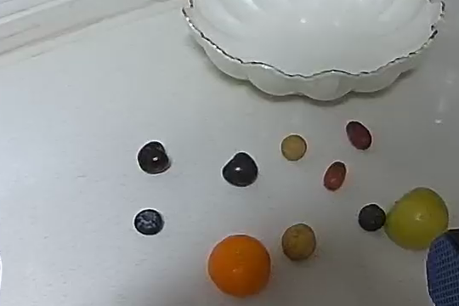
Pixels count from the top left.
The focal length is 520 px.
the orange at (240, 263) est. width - 4.4cm
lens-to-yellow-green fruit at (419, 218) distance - 35.1cm
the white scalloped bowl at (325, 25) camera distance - 61.2cm
